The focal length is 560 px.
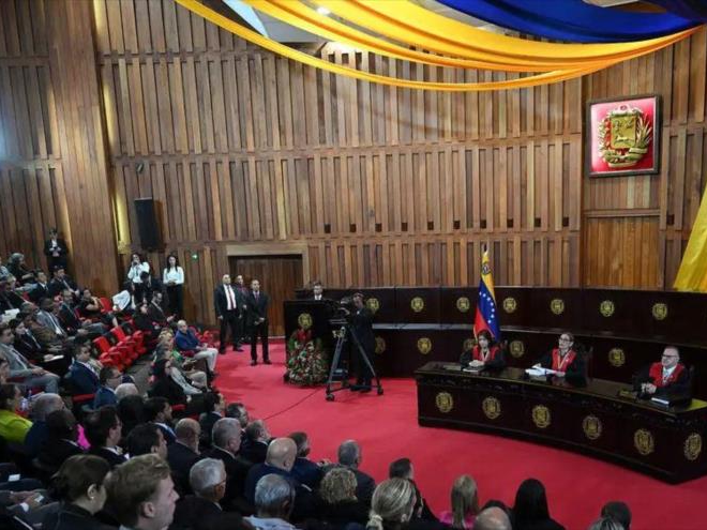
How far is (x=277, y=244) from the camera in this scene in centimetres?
1128

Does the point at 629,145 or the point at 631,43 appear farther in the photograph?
the point at 629,145

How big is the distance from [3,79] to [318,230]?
6661 mm

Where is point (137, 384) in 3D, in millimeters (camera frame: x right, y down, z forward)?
(-2670, 1484, 6952)

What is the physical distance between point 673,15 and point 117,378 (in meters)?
6.79

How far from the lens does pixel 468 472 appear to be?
206 inches

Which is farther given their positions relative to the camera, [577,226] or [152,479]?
[577,226]

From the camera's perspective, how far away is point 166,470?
190 cm

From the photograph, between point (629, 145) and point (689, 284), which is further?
point (629, 145)

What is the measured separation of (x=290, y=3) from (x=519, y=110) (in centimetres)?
593

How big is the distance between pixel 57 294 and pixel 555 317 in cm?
783

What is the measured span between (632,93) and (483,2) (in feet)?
16.4

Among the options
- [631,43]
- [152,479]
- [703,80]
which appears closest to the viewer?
[152,479]

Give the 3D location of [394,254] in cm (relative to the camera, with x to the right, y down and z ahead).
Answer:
(80, -21, 1098)

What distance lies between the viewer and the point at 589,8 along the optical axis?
5.76m

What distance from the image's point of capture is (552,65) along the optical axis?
23.8ft

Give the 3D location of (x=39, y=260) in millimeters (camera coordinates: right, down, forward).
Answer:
(-6309, -85, 11264)

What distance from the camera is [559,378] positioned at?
5.75 meters

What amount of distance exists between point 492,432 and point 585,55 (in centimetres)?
459

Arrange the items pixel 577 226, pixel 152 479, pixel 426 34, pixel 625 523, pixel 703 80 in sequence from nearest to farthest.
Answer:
pixel 152 479, pixel 625 523, pixel 426 34, pixel 703 80, pixel 577 226

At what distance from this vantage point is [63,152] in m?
10.8

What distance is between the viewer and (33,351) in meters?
6.61

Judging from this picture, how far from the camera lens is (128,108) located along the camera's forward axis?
36.1 ft
